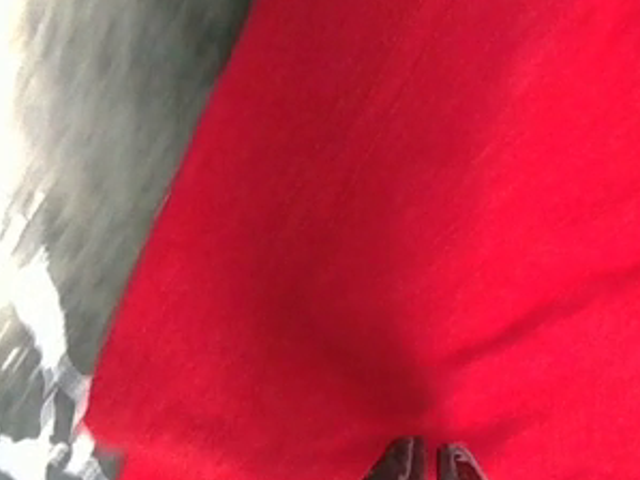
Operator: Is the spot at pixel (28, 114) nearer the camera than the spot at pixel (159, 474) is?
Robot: yes
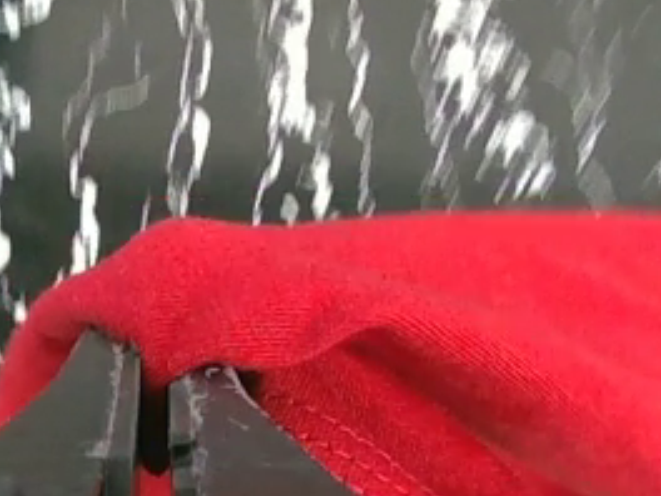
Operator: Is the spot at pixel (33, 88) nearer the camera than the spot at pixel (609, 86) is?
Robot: yes
